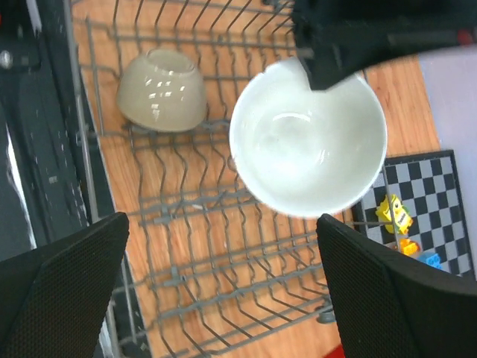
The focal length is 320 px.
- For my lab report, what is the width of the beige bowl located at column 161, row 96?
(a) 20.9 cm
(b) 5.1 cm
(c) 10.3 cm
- c
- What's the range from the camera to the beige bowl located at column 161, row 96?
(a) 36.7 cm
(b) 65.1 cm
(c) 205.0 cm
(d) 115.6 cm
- a
